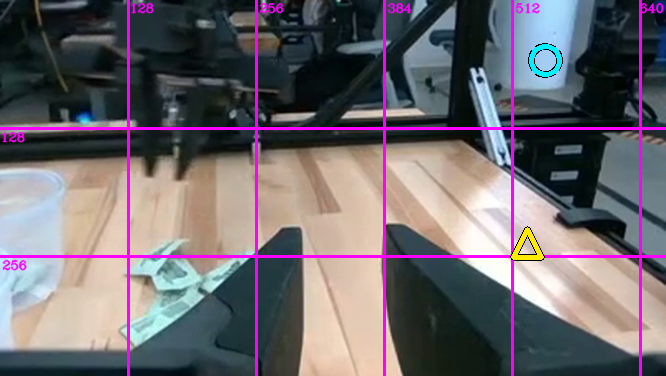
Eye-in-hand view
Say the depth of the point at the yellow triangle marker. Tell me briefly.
Its depth is about 50.9 centimetres.
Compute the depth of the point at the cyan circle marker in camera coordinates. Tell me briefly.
The depth is 355.6 centimetres.
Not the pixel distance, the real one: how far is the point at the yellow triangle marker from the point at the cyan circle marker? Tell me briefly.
It comes to 339.5 centimetres.
